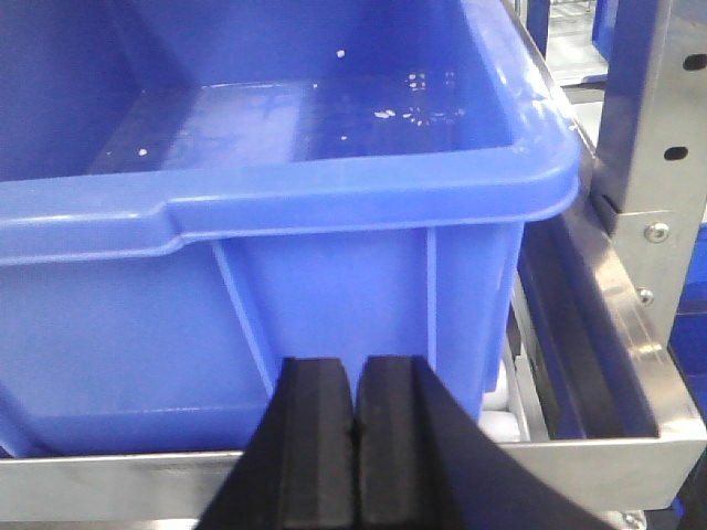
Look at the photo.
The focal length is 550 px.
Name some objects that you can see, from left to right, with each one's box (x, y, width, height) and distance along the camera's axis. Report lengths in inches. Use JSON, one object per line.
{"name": "blue plastic bin", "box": [0, 0, 579, 456], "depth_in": 6.2}
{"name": "metal shelf frame", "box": [592, 0, 115, 346], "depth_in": 12.2}

